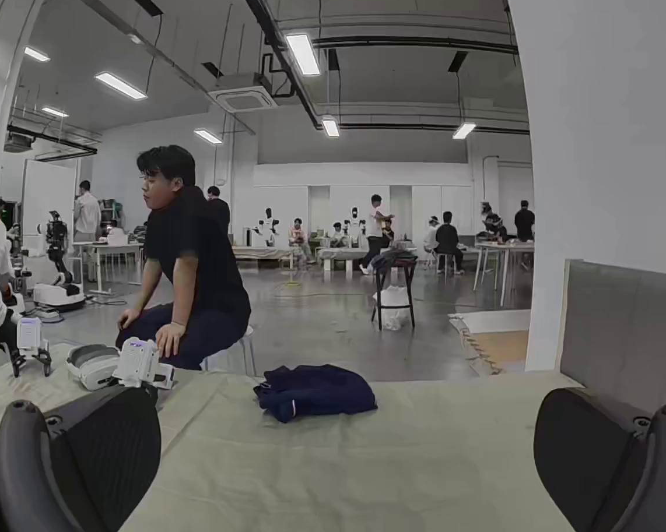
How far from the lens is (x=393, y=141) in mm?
8265

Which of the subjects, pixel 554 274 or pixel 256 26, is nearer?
pixel 554 274

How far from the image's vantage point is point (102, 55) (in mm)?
5569

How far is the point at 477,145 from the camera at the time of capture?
7914mm

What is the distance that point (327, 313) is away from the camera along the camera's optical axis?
3.819 m

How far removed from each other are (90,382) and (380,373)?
175.0cm

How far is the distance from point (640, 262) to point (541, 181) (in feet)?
2.324

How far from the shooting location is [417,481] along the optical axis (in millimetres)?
541

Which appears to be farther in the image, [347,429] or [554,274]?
[554,274]

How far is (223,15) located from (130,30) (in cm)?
204.6

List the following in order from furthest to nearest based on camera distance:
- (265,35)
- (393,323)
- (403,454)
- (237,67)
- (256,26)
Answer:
(237,67)
(256,26)
(265,35)
(393,323)
(403,454)

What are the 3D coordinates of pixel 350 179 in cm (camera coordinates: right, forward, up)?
(44.3, 819.6, 219.7)

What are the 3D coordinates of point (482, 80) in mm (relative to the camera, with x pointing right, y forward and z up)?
(4121, 7569, 5085)

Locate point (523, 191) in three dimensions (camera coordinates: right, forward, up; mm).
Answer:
(5182, 7879, 1952)

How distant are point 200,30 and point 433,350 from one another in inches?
291.15

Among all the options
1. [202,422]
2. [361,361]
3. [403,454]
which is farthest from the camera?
[361,361]

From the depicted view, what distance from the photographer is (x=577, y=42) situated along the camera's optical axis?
79.1cm

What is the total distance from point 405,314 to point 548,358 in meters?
1.943

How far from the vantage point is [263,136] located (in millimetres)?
8347

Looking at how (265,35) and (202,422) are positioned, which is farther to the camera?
(265,35)

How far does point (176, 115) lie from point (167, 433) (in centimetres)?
1033.6

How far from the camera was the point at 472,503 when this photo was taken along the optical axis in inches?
17.98

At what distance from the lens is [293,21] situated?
543.0 cm
